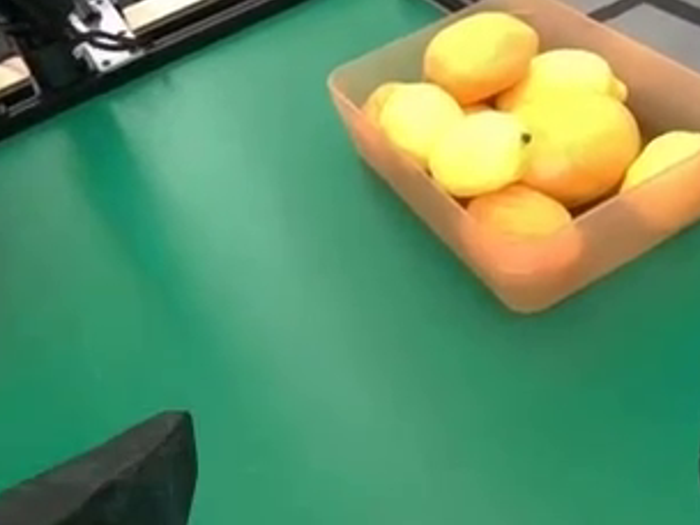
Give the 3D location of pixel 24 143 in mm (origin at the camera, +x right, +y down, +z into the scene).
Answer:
(-327, -118, 780)

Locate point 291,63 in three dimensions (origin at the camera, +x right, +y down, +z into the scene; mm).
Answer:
(-57, -195, 762)

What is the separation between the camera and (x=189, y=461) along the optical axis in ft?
0.348

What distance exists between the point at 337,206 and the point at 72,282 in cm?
21.5

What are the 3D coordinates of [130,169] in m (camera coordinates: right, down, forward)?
(-0.197, -0.083, 0.693)

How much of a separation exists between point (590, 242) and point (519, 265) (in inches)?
1.79

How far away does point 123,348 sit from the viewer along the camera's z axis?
52.5 cm

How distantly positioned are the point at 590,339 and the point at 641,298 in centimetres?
4.4

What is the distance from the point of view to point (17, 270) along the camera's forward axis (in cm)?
62.3

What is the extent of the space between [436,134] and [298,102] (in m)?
0.257

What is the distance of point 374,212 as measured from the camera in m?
0.563

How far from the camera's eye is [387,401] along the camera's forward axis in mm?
435

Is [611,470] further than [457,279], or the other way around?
[457,279]

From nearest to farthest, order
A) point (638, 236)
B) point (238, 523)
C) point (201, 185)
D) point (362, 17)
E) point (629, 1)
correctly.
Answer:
1. point (238, 523)
2. point (638, 236)
3. point (201, 185)
4. point (362, 17)
5. point (629, 1)

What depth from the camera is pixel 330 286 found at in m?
0.517

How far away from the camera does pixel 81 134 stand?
2.500 feet

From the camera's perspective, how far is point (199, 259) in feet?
1.885

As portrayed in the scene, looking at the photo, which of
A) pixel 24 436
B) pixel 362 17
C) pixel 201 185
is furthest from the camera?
pixel 362 17

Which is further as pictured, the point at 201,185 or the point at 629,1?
the point at 629,1

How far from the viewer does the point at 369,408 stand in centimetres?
43.5

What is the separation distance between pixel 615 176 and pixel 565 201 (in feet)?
0.118

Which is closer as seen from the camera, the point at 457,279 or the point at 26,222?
the point at 457,279

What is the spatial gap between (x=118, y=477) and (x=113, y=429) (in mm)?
417
